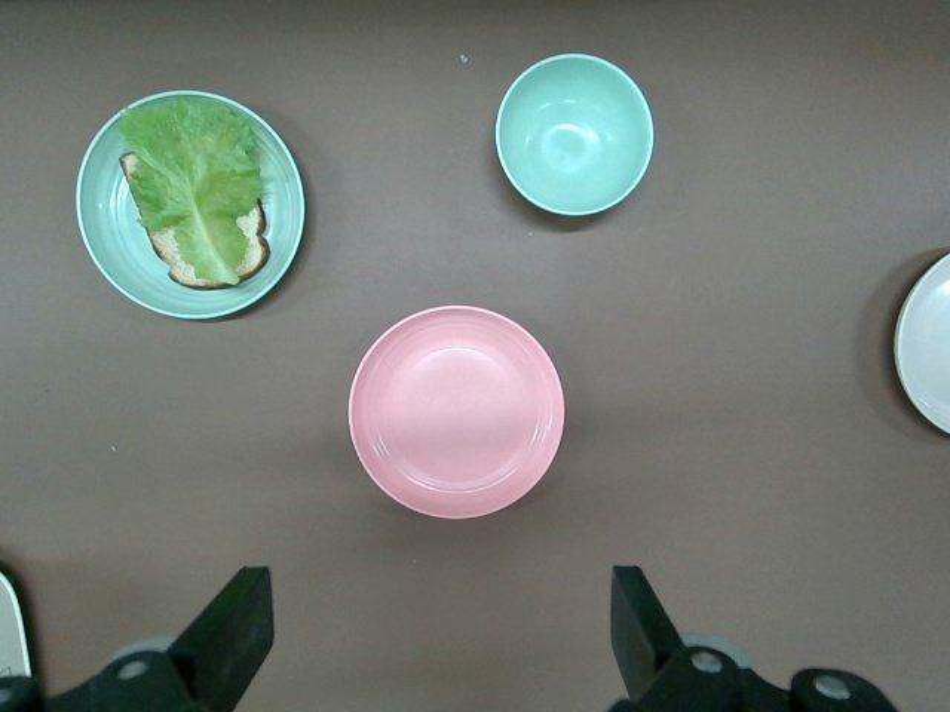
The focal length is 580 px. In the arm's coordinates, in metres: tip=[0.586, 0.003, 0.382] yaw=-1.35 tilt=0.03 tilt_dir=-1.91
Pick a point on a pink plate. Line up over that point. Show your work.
Pink plate: at (456, 410)
Spot straight below the gripper: (459, 386)
Offset right in the picture ≈ -0.003 m
Offset up in the picture ≈ -0.023 m
Picture right, in the arm's axes = (cos(yaw), sin(yaw)) = (cos(-1.35), sin(-1.35)) = (0.219, -0.976)
Picture up, in the arm's axes = (-sin(yaw), cos(yaw)) = (0.976, 0.219)
Move = offset right × picture right + offset up × picture up = -0.003 × (0.219, -0.976) + (-0.023) × (0.976, 0.219) = (-0.023, -0.002) m
New position = tip + move = (0.586, 0.003) + (-0.023, -0.002) = (0.563, 0.001) m
Length of the move = √((-0.023)² + (-0.002)²) = 0.023 m
Lined up to begin with (within 0.02 m)? 0.023 ≥ 0.02, so no
